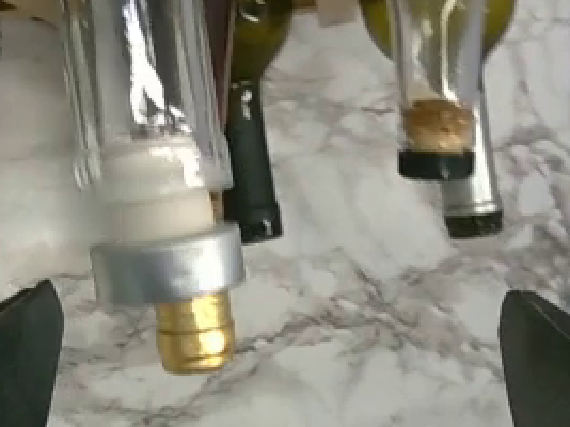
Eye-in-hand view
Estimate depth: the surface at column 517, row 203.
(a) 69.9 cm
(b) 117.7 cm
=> a
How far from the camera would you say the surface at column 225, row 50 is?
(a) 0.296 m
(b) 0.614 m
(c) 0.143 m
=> a
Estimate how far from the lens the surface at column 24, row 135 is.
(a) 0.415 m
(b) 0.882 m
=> a
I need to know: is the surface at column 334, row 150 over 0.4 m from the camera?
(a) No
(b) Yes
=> b
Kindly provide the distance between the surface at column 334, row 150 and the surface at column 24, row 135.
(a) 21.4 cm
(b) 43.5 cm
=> a
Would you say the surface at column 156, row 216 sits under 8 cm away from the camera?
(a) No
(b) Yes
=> a
